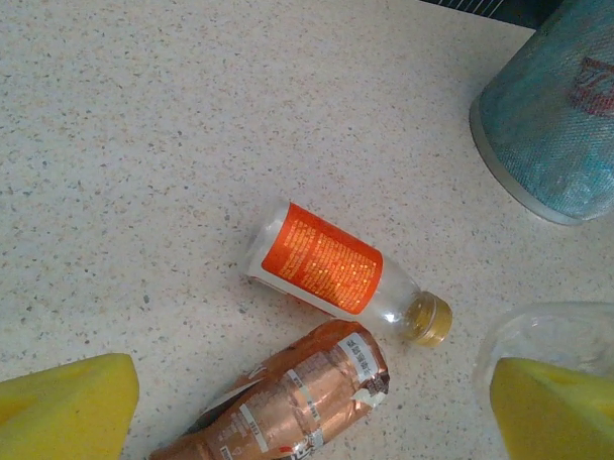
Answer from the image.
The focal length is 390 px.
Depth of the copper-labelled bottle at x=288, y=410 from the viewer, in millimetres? 205 mm
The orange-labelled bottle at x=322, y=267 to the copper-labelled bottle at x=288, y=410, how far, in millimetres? 86 mm
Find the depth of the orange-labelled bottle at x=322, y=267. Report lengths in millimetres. 249 mm
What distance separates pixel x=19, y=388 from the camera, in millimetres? 72 mm
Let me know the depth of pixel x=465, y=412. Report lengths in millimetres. 306 mm
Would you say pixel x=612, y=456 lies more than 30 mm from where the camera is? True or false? true
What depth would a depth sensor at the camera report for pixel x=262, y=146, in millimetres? 349 mm
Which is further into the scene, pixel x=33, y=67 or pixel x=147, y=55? pixel x=147, y=55
